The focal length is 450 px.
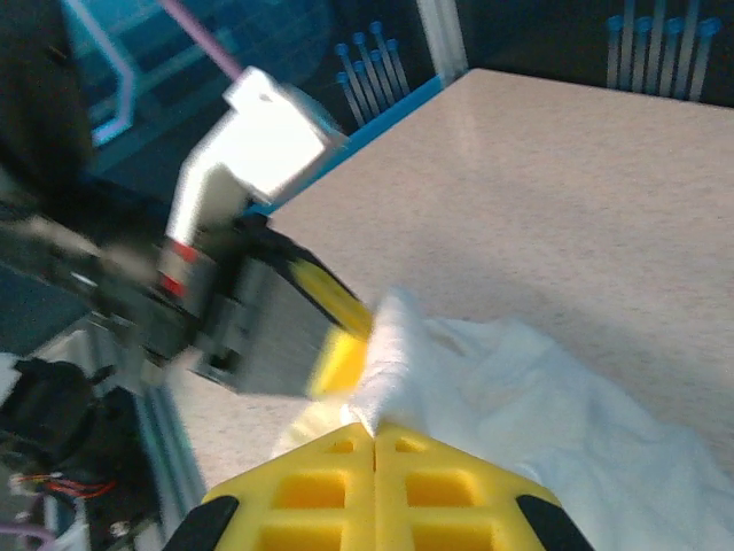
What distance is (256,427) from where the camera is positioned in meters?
0.448

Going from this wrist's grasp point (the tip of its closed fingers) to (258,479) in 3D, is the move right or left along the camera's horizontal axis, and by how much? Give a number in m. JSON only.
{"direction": "left", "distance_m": 0.018}

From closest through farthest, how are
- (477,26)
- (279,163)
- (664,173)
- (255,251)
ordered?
(279,163), (255,251), (664,173), (477,26)

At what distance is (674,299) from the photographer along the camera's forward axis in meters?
0.385

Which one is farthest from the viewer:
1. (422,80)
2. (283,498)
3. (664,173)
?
(422,80)

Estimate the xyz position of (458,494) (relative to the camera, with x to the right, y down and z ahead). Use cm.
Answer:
(1.4, 3.4, 7.2)

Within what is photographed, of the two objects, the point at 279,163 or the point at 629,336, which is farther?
the point at 629,336

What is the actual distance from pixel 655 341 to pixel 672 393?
0.154 feet

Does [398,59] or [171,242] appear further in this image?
[398,59]

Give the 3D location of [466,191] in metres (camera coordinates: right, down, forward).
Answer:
(0.126, -0.115, 0.582)

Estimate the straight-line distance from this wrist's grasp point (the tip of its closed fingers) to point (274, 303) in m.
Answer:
0.100

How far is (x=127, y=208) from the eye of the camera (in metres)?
0.195

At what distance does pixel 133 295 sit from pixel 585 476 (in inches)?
10.93

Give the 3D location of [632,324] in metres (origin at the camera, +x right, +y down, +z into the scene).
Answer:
(0.227, 0.038, 0.384)

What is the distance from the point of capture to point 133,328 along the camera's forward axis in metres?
0.186

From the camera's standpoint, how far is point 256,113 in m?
0.164

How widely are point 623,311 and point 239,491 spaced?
1.348 ft

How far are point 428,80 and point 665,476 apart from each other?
0.769m

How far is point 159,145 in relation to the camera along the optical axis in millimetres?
656

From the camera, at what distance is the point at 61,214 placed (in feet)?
0.612

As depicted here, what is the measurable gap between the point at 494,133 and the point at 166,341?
59.4 centimetres

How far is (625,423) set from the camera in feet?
1.016

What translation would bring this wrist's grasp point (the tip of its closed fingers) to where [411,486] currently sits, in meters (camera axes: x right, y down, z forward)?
(0.005, -0.002, -0.023)

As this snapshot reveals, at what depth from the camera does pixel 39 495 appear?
0.488 metres

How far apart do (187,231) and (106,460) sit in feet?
1.238

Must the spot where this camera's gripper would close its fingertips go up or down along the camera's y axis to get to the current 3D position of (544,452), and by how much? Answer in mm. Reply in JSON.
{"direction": "down", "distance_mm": 75}

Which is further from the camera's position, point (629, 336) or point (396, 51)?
point (396, 51)
